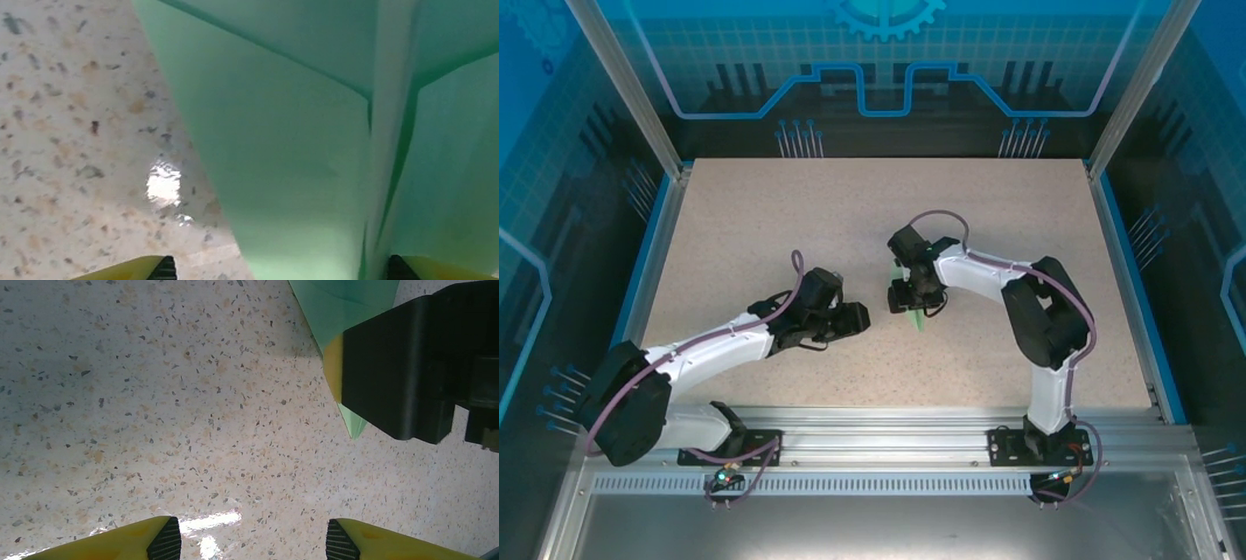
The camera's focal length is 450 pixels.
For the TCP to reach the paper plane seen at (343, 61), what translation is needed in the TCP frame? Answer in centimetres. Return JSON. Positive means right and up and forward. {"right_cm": 1.2, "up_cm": 4.1, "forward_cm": 1.8}
